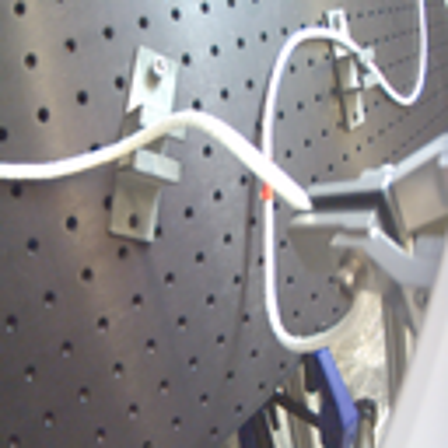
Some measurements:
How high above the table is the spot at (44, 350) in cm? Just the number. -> 0.0
